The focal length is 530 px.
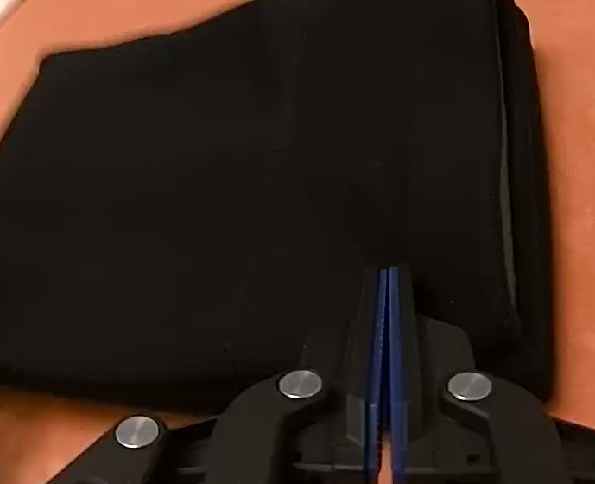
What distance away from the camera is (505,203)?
138 mm

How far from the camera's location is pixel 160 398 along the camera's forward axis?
172mm

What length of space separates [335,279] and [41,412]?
0.546 ft

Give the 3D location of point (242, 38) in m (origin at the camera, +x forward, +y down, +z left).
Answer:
(0.218, -0.086, 0.026)

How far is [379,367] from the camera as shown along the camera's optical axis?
0.10 m

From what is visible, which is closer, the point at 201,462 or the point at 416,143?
the point at 201,462

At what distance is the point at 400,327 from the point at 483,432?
0.03 metres

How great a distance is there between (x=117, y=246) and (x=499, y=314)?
14.0 centimetres

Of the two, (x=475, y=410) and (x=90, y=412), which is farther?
(x=90, y=412)

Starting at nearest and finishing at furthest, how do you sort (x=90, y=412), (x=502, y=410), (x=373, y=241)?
(x=502, y=410), (x=373, y=241), (x=90, y=412)

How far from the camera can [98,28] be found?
47.5 cm

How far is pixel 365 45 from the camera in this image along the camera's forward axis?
0.595 ft

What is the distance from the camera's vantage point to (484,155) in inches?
5.66

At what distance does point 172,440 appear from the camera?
0.270 ft

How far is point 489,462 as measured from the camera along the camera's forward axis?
7.2cm

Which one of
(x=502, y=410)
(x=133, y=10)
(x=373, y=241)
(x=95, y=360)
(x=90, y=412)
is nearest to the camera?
(x=502, y=410)

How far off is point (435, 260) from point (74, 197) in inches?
6.45

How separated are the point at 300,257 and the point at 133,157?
10.0 centimetres

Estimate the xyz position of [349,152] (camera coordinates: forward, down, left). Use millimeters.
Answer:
(167, -28, -16)

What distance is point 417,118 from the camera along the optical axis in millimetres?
160

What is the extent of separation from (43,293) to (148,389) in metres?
0.07

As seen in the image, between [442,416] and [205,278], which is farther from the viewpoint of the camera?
[205,278]

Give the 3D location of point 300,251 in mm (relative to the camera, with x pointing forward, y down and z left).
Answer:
(161, 3, -1)
